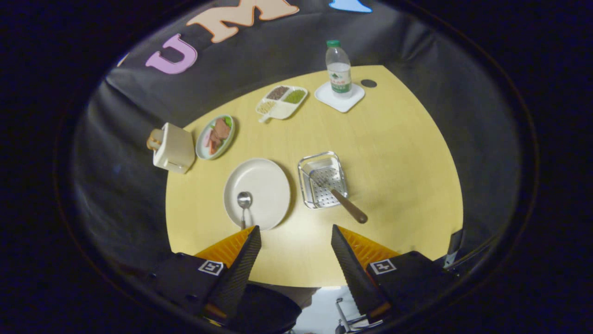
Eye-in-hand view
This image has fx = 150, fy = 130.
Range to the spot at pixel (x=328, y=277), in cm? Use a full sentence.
The spot at pixel (x=328, y=277) appears at a camera distance of 27.4 cm.
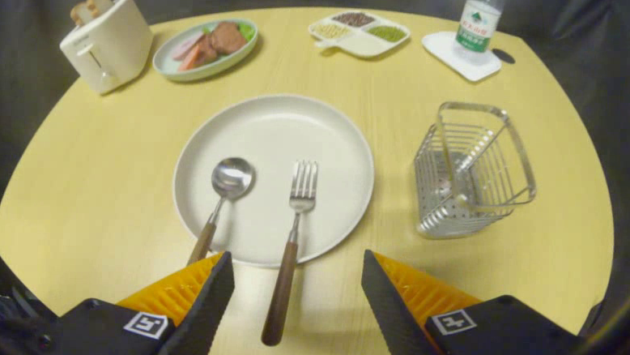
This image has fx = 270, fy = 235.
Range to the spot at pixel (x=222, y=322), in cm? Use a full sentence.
The spot at pixel (x=222, y=322) appears at a camera distance of 19.7 cm.
